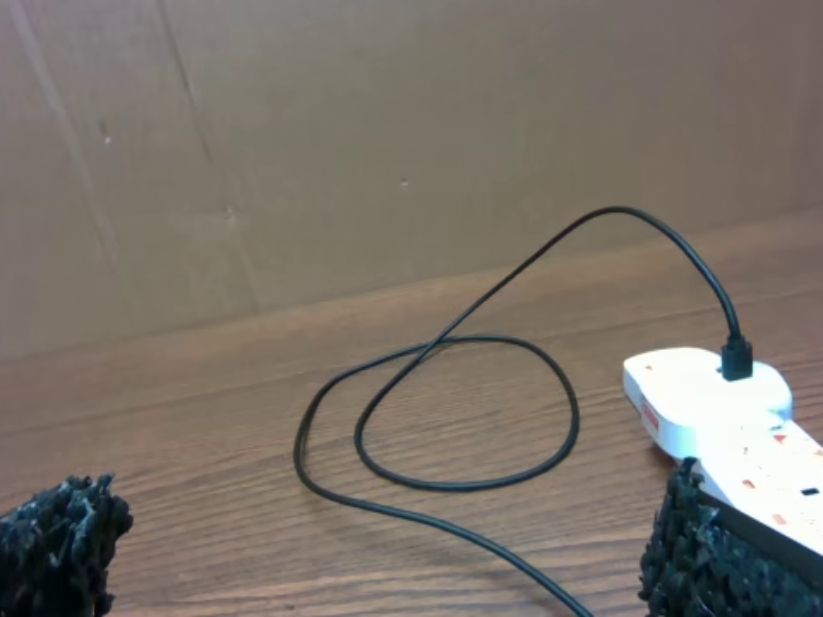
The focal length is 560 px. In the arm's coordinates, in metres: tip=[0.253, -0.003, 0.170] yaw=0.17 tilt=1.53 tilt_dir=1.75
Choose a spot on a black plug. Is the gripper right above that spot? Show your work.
Black plug: at (739, 348)
Going straight down, the gripper lands: below the picture
Offset right in the picture ≈ 0.162 m
Offset up in the picture ≈ 0.176 m
Picture right, in the arm's axes = (cos(yaw), sin(yaw)) = (cos(0.17), sin(0.17)) = (0.986, 0.169)
Picture up, in the arm's axes = (-sin(yaw), cos(yaw)) = (-0.169, 0.986)
Move = offset right × picture right + offset up × picture up = 0.162 × (0.986, 0.169) + 0.176 × (-0.169, 0.986) = (0.130, 0.201) m
Goal = tip + move = (0.253, -0.003) + (0.130, 0.201) = (0.383, 0.198) m
Length of the move = √(0.130² + 0.201²) = 0.239 m
Lined up (within 0.02 m)? 0.239 ≥ 0.02, so no
